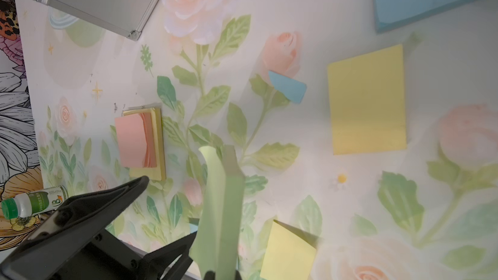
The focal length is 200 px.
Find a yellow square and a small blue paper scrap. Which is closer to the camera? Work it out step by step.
Yellow square: at (366, 78), depth ≈ 17.3 cm
Small blue paper scrap: at (294, 89), depth ≈ 21.1 cm
Comparison: 17.3 < 21.1
Answer: yellow square
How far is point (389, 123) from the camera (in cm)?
17.0
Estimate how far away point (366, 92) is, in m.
0.174
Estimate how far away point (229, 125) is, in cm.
25.4
